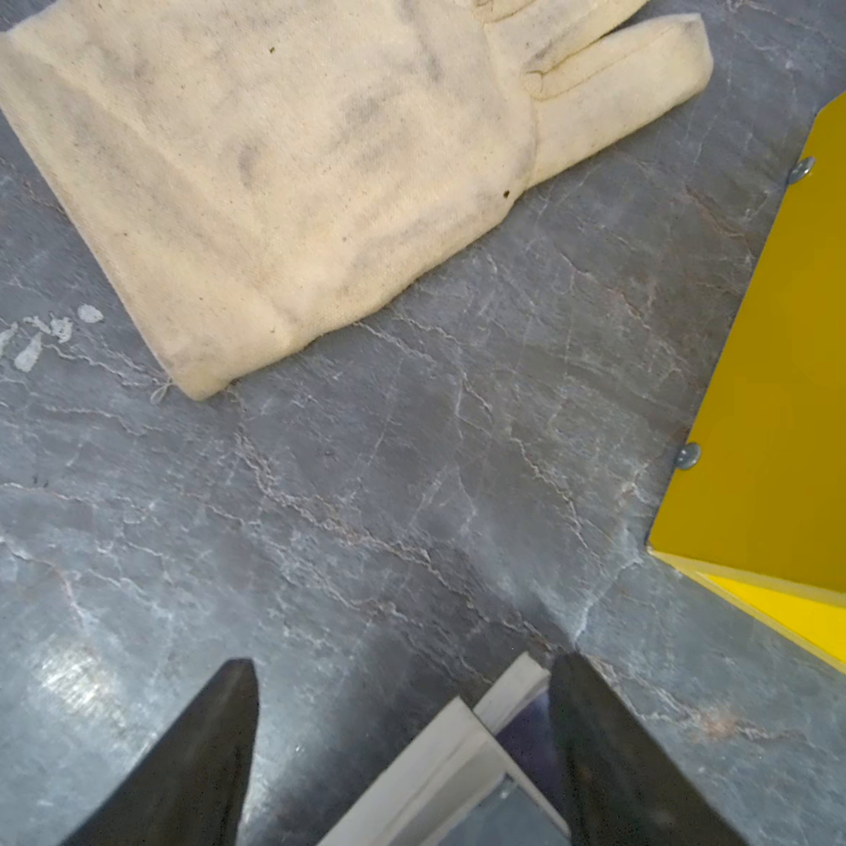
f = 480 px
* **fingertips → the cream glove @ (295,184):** 14.6 centimeters
